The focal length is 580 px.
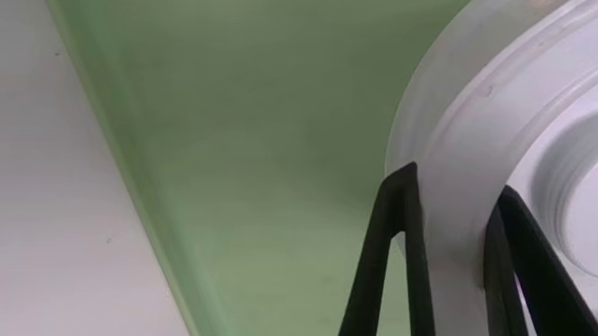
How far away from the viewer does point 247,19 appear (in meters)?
0.18

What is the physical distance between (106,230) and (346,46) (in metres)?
0.10

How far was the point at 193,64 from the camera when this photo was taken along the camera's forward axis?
18.8 centimetres

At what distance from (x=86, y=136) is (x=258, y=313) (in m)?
0.08

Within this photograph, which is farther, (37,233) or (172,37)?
(37,233)

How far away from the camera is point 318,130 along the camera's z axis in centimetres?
18.9

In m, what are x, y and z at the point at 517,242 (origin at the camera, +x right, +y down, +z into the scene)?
(0.049, 0.017, 0.124)

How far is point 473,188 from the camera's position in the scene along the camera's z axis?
0.13 metres

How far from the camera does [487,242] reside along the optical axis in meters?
0.13

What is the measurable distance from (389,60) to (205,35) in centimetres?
5.6

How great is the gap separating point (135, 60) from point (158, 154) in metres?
0.03

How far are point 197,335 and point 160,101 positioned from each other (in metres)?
0.08

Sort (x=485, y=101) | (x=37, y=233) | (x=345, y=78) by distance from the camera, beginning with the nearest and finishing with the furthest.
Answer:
1. (x=485, y=101)
2. (x=345, y=78)
3. (x=37, y=233)

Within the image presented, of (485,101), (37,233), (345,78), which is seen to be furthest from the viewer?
(37,233)

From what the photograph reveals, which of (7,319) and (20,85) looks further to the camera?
(7,319)

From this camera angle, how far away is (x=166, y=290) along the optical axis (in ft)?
0.69

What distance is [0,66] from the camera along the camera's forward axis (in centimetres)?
19.6

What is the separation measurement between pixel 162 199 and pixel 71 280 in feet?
0.15

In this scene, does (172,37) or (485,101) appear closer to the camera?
(485,101)

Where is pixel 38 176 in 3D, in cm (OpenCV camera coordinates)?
(-8.2, 0.3, 20.5)

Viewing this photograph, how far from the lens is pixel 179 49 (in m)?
0.19

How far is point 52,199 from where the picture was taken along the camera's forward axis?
206mm

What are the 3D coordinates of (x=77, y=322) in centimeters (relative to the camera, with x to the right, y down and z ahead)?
(-7.7, 5.5, 21.8)
